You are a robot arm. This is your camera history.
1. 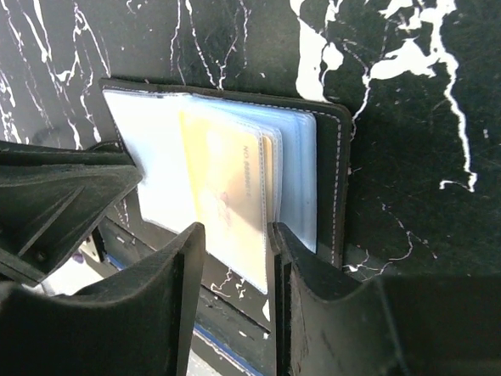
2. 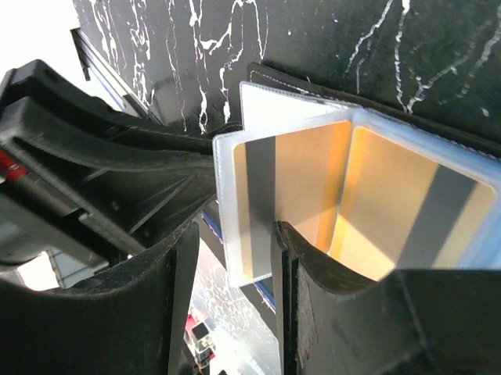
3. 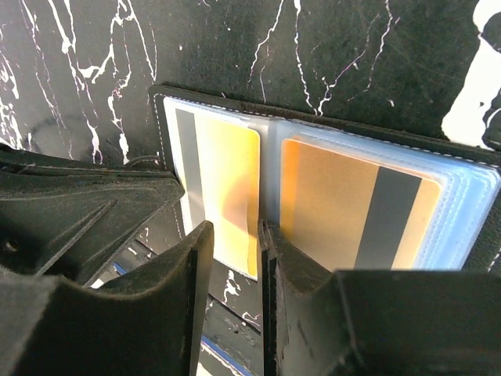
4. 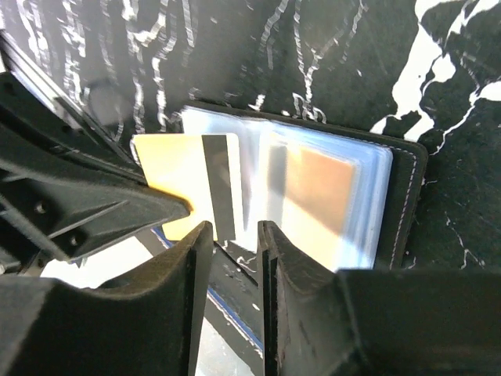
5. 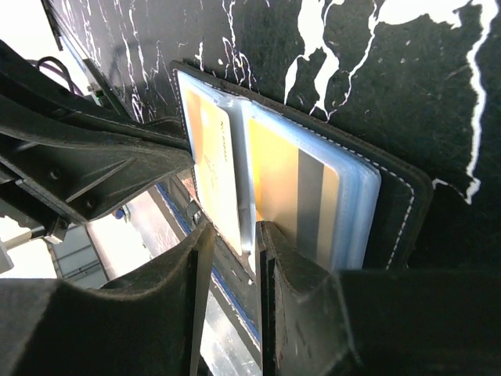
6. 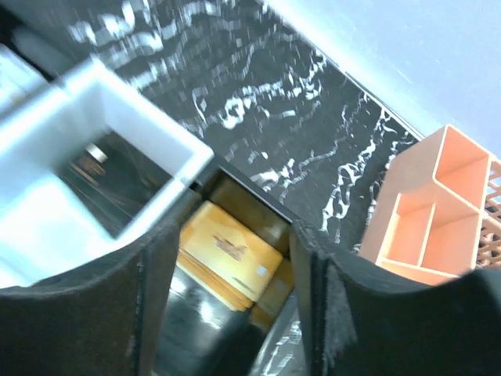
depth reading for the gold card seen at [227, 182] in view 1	16 cm
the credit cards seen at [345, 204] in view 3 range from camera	12 cm
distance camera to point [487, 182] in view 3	9 cm
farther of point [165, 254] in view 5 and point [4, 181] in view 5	point [4, 181] in view 5
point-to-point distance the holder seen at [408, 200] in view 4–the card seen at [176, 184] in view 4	12 cm
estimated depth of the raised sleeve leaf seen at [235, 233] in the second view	15 cm
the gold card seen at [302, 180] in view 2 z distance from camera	14 cm
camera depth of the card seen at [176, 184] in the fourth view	18 cm
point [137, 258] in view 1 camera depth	32 cm
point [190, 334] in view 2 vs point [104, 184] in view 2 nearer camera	point [104, 184] in view 2
